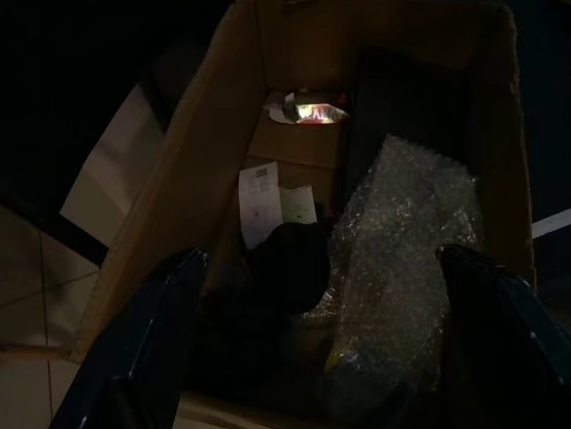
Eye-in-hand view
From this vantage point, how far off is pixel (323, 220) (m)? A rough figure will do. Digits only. 0.45
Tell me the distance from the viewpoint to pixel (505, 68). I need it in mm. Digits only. 371
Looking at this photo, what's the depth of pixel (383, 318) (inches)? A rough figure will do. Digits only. 12
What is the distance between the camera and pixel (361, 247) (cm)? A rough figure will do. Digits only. 35
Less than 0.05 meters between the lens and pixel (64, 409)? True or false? False.
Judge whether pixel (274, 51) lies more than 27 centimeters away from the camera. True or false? True.
